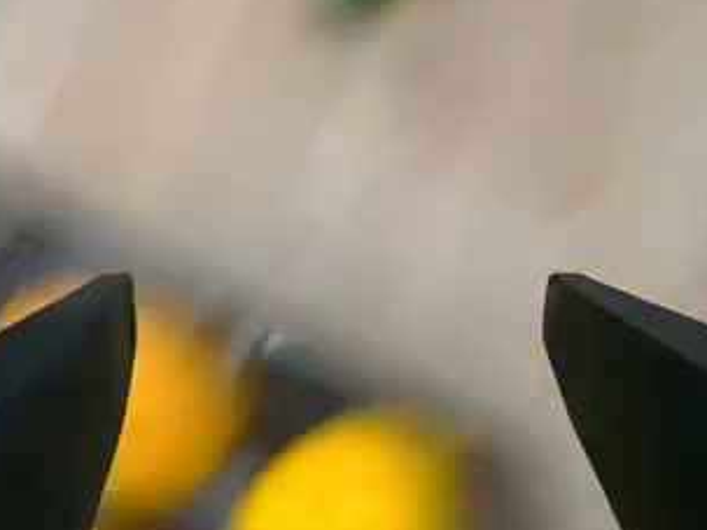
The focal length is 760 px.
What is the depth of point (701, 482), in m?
0.07
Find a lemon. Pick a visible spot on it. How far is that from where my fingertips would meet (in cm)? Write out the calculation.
Where the fingertips would meet: pixel (344, 323), depth ≈ 11.0 cm
Lemon: pixel (348, 519), depth ≈ 19.7 cm
Ahead = object depth - fingertip depth = 19.7 - 11.0 = 8.7 cm
Right of the fingertips ≈ 0.9 cm
Down from the fingertips ≈ 6.7 cm
Total distance = √(ahead² + right² + down²) = √(8.7² + 0.9² + 6.7²) = 11.0 cm
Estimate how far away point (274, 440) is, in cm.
24.6
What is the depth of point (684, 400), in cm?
7.6
